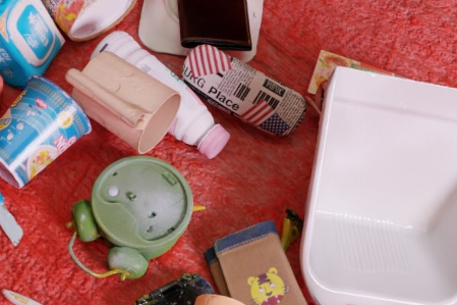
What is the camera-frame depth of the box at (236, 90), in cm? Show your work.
Edges: (185, 58), (301, 122)
Actual size across the view ~ 16.4 cm
Apparent size = sqrt((301 - 185)**2 + (122 - 58)**2) = 132 px
Focal length ~ 930 px
Distance = focal length * actual size / apparent size = 930 * 16.4 / 132 = 115.5 cm
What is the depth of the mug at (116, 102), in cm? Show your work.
Edges: (70, 69), (164, 136)
Actual size across the view ~ 13.3 cm
Apparent size = sqrt((164 - 70)**2 + (136 - 69)**2) = 115 px
Distance = focal length * actual size / apparent size = 930 * 13.3 / 115 = 107.6 cm
